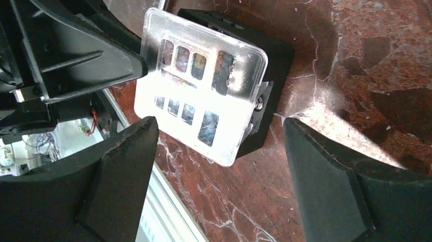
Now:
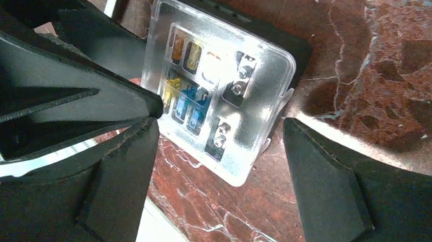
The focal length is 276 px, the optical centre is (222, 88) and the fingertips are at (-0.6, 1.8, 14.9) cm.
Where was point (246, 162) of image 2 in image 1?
[232, 145]
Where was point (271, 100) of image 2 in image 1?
[249, 90]
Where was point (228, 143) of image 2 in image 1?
[217, 130]
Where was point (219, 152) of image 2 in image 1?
[210, 139]
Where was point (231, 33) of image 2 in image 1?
[214, 36]
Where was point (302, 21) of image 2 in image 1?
[286, 27]
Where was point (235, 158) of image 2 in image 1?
[223, 142]
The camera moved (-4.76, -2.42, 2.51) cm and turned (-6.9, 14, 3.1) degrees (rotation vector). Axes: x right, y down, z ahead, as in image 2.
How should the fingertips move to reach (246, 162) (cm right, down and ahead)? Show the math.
In image 1: (232, 145)
Lens distortion: small
Without the rotation = (232, 145) rotated by (6.9, -14, -3.1) degrees = (166, 113)
Disparity in x = 166 - 246 = -80 px
Pixels from centre = 166 - 222 = -56 px
Depth = (focal length * move right - pixels from centre * move ahead) / disparity = (276 * (-4.76) - (-56) * 2.51) / (-80) = (-1313.76 - (-140.56)) / (-80) = -1173.2 / (-80) = 14.7 cm
Right of the camera = (x - centre x) * depth / focal length = (246 - 222) * 14.7 / 276 = 1.3 cm
Down from the camera = (y - centre y) * depth / focal length = (162 - 88) * 14.7 / 276 = 3.9 cm
From the fingertips = (right, down, depth) - fingertips = (1.3, 3.9, 14.7) - (-0.6, 1.8, 14.9) = (1.9, 2.1, -0.2) cm
If I closed now, would that point be between the fingertips? maybe
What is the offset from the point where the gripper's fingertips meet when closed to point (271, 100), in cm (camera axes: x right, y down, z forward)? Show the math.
In image 1: (249, 90)
Lens distortion: small
Without the rotation = (249, 90) rotated by (6.9, -14, -3.1) degrees = (180, 57)
Disparity in x = 180 - 271 = -91 px
Pixels from centre = 180 - 222 = -42 px
Depth = (focal length * move right - pixels from centre * move ahead) / disparity = (276 * (-4.76) - (-42) * 2.51) / (-91) = (-1313.76 - (-105.42)) / (-91) = -1208.34 / (-91) = 13.3 cm
Right of the camera = (x - centre x) * depth / focal length = (271 - 222) * 13.3 / 276 = 2.4 cm
Down from the camera = (y - centre y) * depth / focal length = (100 - 88) * 13.3 / 276 = 0.6 cm
From the fingertips = (right, down, depth) - fingertips = (2.4, 0.6, 13.3) - (-0.6, 1.8, 14.9) = (3.0, -1.2, -1.6) cm
If I closed now, would that point be between the fingertips? no
